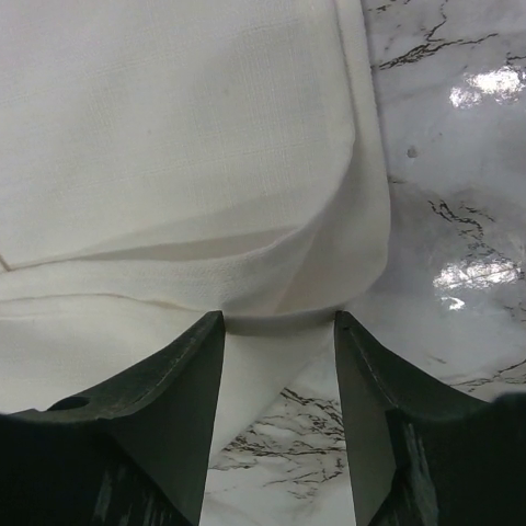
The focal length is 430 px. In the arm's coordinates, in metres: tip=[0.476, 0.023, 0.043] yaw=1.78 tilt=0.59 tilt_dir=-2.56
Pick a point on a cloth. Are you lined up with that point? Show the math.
Cloth: at (159, 163)
Where the gripper would land: (290, 302)
Error right in the image ≈ -0.050 m
Error up in the image ≈ 0.052 m
Image right, in the arm's axes = (cos(yaw), sin(yaw)) = (cos(1.78), sin(1.78)) = (-0.208, 0.978)
Image up, in the arm's axes = (-sin(yaw), cos(yaw)) = (-0.978, -0.208)
Move = error right * image right + error up * image up = -0.050 * (-0.208, 0.978) + 0.052 * (-0.978, -0.208) = (-0.040, -0.060) m
New position = tip + move = (0.476, 0.023) + (-0.040, -0.060) = (0.436, -0.037) m
Length of the move = sqrt((-0.040)^2 + (-0.060)^2) = 0.072 m
Lined up (within 0.02 m)? 0.072 >= 0.02, so no
